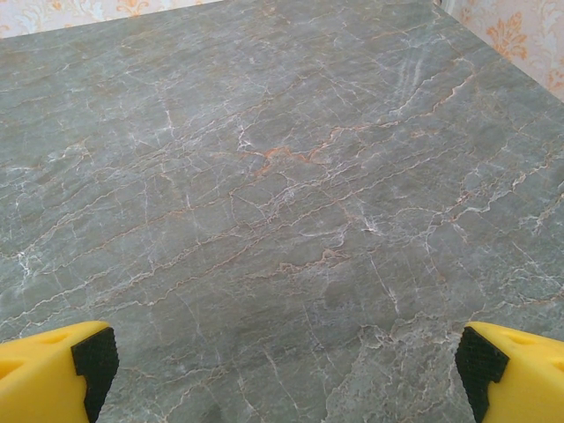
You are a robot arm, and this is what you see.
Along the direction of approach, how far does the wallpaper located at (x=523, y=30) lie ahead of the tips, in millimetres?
297 millimetres
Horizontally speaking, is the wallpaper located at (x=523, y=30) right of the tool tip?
yes
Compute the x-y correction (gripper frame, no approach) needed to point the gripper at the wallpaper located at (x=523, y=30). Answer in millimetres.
right by 226 millimetres; up by 83 millimetres
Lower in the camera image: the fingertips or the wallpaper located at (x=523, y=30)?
the fingertips
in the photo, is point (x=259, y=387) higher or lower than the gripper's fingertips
lower
